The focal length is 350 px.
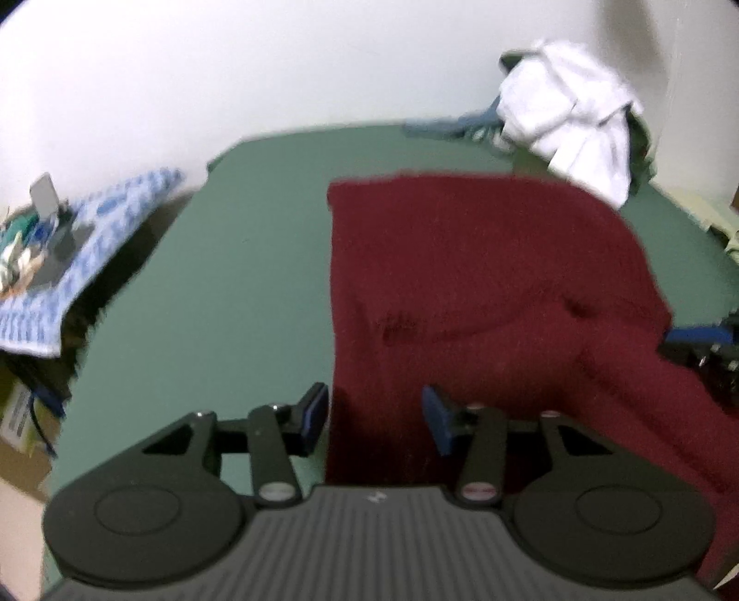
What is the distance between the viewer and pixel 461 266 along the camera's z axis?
215 mm

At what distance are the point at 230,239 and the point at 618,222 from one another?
1.271 feet

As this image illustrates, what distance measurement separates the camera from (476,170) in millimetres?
445

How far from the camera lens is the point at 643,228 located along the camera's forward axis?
34.5 cm

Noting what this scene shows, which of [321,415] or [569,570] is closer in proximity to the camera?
[569,570]

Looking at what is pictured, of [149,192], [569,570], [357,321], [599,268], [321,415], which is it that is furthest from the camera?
[149,192]

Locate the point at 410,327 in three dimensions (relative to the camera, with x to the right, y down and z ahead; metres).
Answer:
(0.015, 0.010, 0.180)

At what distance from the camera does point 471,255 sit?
0.729 feet

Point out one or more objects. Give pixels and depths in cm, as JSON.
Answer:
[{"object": "maroon knit sweater", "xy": [485, 277], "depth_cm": 20.9}, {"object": "blue garment", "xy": [443, 124], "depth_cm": 55.8}, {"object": "white garment", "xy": [568, 115], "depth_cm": 40.2}]

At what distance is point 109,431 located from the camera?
0.572 feet

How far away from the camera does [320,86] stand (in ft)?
1.86

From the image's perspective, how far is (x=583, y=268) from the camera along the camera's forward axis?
219mm

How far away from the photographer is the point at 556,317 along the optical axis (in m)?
0.19

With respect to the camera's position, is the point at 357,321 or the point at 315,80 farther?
the point at 315,80

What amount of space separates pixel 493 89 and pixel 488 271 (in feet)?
1.97

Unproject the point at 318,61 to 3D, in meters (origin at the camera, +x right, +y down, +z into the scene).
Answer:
(-0.121, -0.473, 0.528)

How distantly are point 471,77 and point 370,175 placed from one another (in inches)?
15.19

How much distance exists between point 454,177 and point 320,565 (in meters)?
0.30
